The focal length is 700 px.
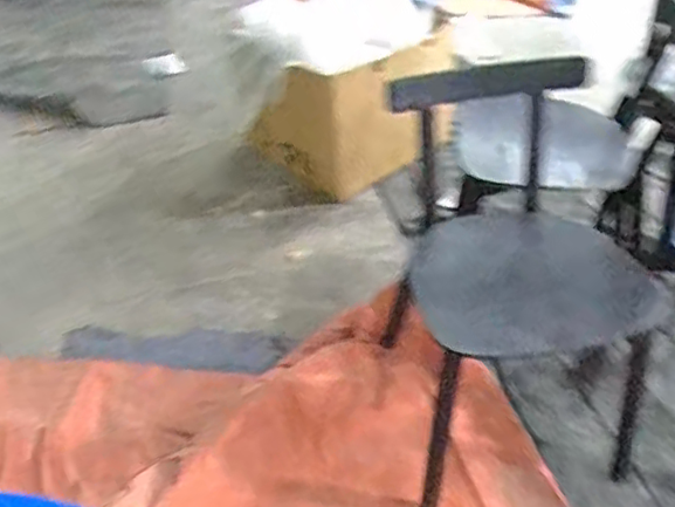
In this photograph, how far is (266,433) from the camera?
61.17 inches

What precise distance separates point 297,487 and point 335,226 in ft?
2.87

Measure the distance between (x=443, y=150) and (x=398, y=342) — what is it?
2.362 feet

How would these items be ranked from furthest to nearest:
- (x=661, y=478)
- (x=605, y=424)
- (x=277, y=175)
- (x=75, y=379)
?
(x=277, y=175), (x=75, y=379), (x=605, y=424), (x=661, y=478)

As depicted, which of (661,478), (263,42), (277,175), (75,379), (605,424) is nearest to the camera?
(661,478)

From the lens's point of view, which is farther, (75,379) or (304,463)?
(75,379)

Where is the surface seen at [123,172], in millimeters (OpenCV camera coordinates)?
(-775, -292, 2501)

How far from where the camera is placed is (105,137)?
2.77 metres

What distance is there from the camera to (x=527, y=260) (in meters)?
1.52

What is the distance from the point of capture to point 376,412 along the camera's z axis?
158.1 centimetres

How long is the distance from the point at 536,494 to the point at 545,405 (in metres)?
0.24

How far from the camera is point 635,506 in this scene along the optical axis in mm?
1438

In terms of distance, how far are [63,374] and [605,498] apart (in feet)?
4.35

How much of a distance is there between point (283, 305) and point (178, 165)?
2.507 feet

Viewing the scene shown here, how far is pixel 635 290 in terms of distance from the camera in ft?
4.68

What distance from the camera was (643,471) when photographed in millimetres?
1460

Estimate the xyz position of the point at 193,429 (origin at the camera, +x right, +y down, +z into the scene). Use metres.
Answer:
(-0.326, 0.396, 1.580)

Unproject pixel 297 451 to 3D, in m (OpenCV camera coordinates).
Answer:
(-0.088, 0.433, 1.541)

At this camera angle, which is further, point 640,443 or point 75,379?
point 75,379

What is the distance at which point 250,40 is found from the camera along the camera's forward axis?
2.21 meters

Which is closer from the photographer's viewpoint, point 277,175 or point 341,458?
point 341,458

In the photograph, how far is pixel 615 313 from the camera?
1.43m

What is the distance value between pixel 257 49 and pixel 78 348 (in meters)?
1.04
